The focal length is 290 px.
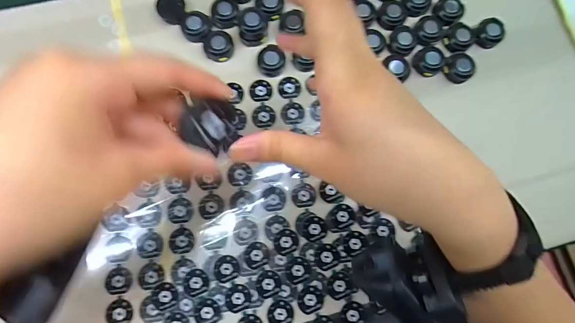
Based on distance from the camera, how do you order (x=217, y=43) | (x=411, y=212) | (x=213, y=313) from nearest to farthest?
(x=411, y=212) < (x=213, y=313) < (x=217, y=43)

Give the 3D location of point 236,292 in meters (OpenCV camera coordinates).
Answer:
(-0.046, 0.117, 0.261)

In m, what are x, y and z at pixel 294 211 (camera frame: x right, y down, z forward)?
(0.006, 0.047, 0.275)

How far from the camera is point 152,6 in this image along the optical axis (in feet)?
0.962

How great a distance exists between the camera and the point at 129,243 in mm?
267

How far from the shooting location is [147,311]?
0.257 meters

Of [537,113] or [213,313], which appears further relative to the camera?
[537,113]

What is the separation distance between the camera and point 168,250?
266 millimetres

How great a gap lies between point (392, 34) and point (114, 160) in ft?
0.953

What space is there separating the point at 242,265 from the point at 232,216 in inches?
1.76

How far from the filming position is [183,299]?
0.258m

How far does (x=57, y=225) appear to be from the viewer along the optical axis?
0.106 meters

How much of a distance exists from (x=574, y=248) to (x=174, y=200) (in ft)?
2.071

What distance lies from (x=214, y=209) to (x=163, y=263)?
2.55 inches

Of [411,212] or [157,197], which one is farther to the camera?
[157,197]

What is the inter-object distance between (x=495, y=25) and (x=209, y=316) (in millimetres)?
405

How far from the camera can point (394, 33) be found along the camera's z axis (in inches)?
11.84

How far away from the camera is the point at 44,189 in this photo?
0.318 ft

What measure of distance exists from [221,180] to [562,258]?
595mm

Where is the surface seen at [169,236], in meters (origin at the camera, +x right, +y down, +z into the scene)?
(-0.109, 0.069, 0.268)

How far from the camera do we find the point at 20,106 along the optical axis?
3.50 inches

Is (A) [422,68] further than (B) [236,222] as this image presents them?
Yes

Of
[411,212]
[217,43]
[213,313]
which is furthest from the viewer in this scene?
[217,43]
